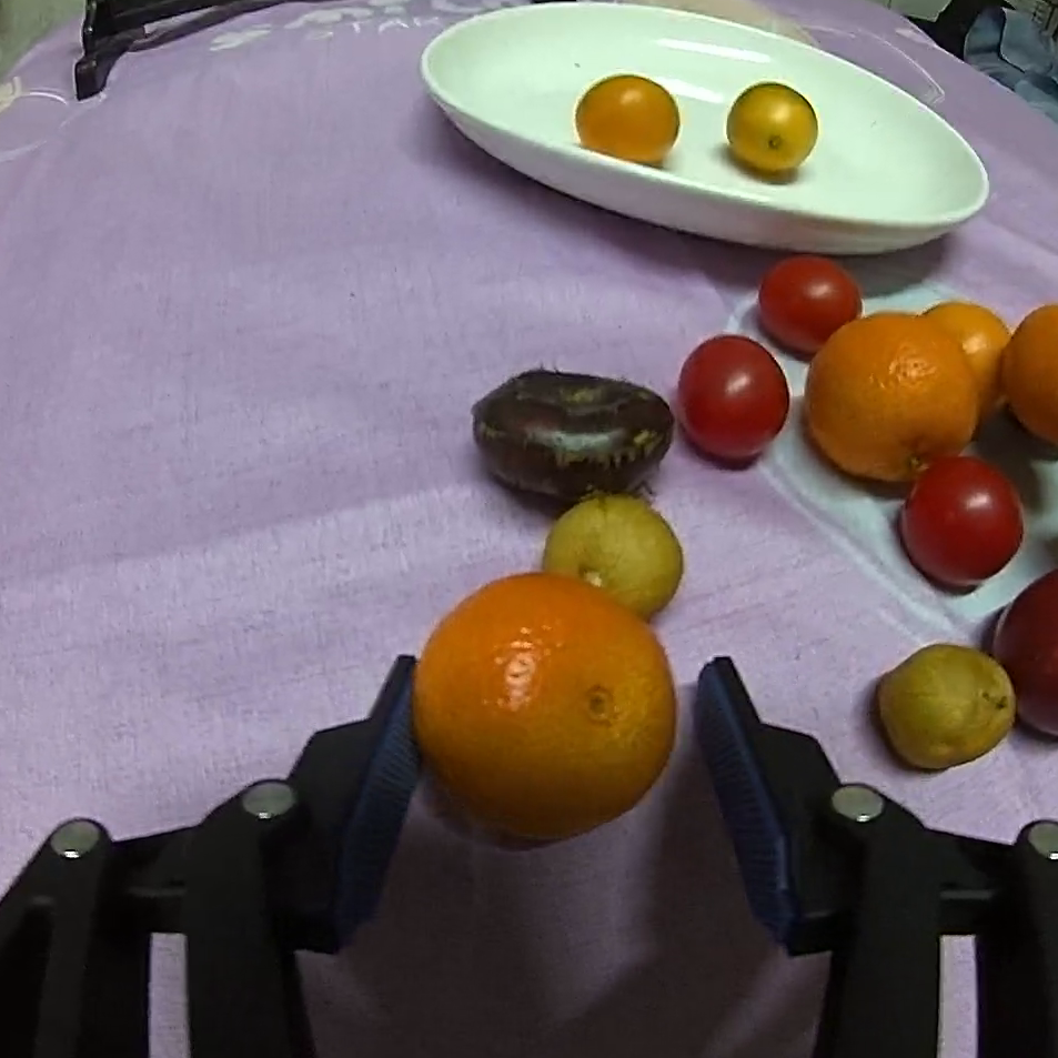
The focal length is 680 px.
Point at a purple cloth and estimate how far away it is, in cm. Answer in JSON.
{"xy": [103, 486], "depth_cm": 14.1}
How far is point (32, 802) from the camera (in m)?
0.095
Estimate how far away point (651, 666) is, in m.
0.103
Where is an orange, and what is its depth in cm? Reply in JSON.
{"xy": [541, 682], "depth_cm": 9.4}
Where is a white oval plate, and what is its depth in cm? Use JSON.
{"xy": [886, 180], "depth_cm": 27.4}
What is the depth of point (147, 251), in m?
0.195
